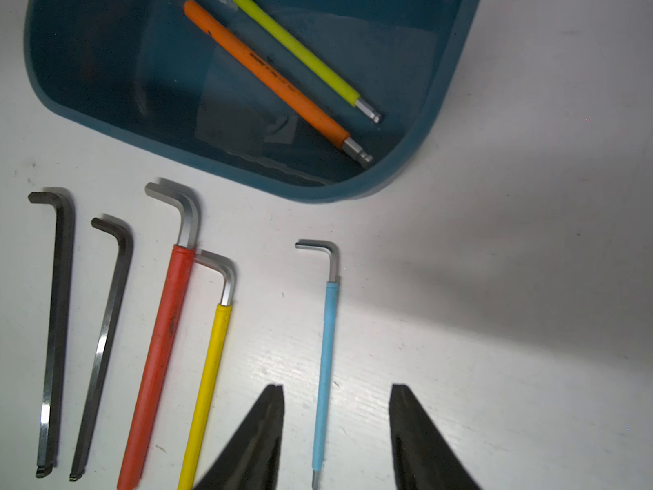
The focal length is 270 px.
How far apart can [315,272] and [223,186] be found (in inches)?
3.58

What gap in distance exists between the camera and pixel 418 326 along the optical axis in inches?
6.29

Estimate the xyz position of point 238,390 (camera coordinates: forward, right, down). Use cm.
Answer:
(19.4, -6.2, 9.5)

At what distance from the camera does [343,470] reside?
17.1 cm

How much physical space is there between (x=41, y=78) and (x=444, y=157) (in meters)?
0.238

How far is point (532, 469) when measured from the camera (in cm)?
14.2

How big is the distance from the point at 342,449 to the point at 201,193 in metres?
0.189

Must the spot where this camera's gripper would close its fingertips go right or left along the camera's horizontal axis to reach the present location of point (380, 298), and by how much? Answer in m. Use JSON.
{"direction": "right", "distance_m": 0.031}

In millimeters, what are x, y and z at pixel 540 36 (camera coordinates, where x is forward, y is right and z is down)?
(144, 115, -104)

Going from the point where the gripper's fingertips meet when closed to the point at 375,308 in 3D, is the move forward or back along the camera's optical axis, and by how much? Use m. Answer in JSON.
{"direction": "forward", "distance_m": 0.072}

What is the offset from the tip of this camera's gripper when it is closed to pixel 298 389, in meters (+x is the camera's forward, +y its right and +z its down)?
(0.085, -0.020, 0.038)

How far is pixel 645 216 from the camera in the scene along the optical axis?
0.429 feet

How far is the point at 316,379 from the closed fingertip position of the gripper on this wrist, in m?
0.088

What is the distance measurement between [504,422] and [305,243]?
145 mm

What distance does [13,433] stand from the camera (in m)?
0.265

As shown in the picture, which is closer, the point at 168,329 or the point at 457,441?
the point at 457,441

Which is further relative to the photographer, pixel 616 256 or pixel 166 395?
pixel 166 395

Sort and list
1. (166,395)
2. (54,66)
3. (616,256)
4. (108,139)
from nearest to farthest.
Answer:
(616,256), (54,66), (166,395), (108,139)

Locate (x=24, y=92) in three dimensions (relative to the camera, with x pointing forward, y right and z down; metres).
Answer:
(0.269, -0.293, -0.138)

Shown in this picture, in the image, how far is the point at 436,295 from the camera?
0.516 feet

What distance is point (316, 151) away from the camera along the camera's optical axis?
0.580 feet

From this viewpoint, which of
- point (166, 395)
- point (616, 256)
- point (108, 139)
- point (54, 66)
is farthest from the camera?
point (108, 139)

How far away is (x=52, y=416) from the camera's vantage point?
242 millimetres

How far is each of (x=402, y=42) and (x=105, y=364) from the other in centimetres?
31.2

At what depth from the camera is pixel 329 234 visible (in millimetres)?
176

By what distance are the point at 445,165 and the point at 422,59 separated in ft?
0.193

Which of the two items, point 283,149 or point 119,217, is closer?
point 283,149
